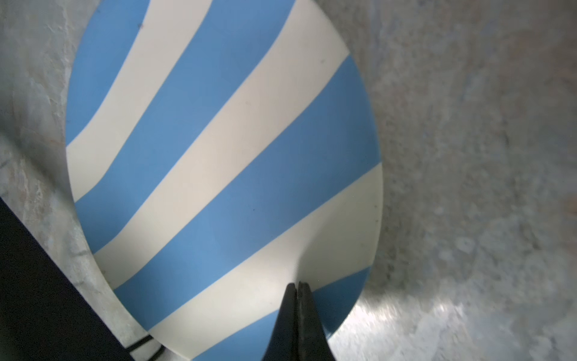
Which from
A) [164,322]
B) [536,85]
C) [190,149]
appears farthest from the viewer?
[164,322]

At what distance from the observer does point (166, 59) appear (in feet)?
0.313

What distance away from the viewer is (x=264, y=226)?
9.3 centimetres

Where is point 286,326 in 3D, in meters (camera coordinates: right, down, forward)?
(-0.003, 0.044, 0.065)

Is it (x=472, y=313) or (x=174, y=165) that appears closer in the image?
(x=472, y=313)

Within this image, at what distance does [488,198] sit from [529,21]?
0.054 metres

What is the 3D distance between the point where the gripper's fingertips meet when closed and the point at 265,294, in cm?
1.4

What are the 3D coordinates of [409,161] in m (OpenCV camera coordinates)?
(0.044, -0.006, 0.080)

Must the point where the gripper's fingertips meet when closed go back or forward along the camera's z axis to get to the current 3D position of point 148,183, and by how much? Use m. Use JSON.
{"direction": "forward", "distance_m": 0.020}

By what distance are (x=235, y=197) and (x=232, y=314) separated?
0.191 ft

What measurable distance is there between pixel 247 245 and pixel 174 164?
55 mm

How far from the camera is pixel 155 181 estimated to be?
0.112 metres

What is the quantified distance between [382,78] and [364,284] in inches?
3.02

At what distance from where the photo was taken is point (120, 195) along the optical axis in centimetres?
12.4

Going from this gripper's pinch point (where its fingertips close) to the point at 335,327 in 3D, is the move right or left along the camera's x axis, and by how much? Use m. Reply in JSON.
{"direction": "right", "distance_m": 0.018}

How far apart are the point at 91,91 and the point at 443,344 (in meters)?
0.216

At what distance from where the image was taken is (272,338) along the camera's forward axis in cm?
6.0

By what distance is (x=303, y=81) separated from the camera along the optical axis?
77 millimetres

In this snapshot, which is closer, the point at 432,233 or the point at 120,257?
the point at 432,233

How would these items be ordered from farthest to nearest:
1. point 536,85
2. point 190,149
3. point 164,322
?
point 164,322 → point 190,149 → point 536,85

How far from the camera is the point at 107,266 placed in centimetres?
14.1

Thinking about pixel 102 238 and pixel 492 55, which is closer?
pixel 492 55

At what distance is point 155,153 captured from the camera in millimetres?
108

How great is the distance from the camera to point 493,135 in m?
0.070

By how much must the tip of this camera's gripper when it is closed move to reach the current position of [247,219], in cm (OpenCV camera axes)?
(-2.2, -3.2, 0.1)

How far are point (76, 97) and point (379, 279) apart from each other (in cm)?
19.6

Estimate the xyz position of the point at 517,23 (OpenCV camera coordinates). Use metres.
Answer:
(0.070, -0.047, 0.065)
